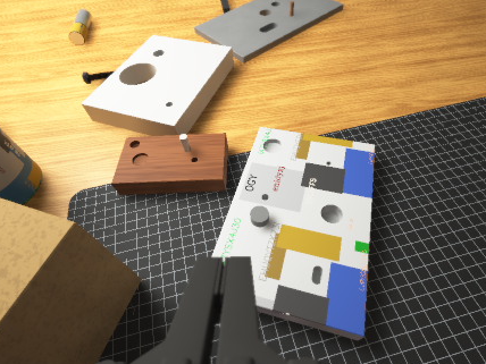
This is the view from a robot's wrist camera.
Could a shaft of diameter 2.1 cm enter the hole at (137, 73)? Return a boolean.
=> true
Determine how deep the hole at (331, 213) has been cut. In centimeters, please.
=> 1.2
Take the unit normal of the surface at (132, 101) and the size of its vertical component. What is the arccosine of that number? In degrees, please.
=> 0
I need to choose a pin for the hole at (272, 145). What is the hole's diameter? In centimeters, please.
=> 1.8
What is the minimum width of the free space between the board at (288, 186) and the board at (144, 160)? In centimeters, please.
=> 1.4
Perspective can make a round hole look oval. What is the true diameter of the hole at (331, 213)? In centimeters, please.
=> 1.7
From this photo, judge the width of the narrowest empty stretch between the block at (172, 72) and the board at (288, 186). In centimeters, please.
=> 7.7
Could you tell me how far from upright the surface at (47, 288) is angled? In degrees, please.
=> 0
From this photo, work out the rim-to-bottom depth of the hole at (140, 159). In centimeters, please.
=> 0.3
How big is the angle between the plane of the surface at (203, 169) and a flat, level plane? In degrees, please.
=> 0
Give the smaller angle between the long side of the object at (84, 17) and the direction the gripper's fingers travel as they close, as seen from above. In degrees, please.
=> 82
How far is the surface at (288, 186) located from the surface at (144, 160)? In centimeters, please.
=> 13.5
